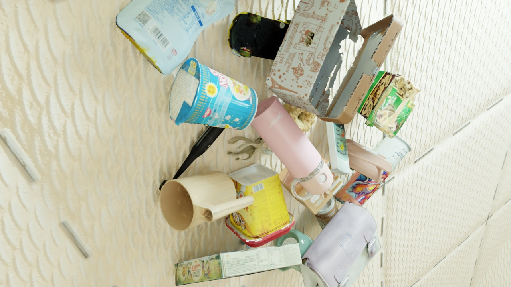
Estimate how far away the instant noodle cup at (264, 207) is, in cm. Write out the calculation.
Edge pixels: (259, 163), (259, 246)
Physical size ≈ 16.0 cm
Size in pixels = 246 - 163 = 83 px
Focal length ≈ 370 px
Depth = focal length · physical size / size in pixels = 370 · 16.0 / 83 = 71.3 cm
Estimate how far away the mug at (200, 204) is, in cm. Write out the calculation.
Edge pixels: (168, 223), (253, 197)
Physical size ≈ 14.8 cm
Size in pixels = √((253 - 168)² + (223 - 197)²) = 89 px
Depth = focal length · physical size / size in pixels = 370 · 14.8 / 89 = 61.5 cm
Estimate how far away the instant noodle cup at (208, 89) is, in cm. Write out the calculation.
Edge pixels: (169, 99), (257, 99)
Physical size ≈ 13.4 cm
Size in pixels = 257 - 169 = 88 px
Depth = focal length · physical size / size in pixels = 370 · 13.4 / 88 = 56.3 cm
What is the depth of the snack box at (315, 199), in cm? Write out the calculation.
Edge pixels: (284, 167), (324, 205)
Physical size ≈ 11.9 cm
Size in pixels = √((324 - 284)² + (205 - 167)²) = 55 px
Depth = focal length · physical size / size in pixels = 370 · 11.9 / 55 = 80.1 cm
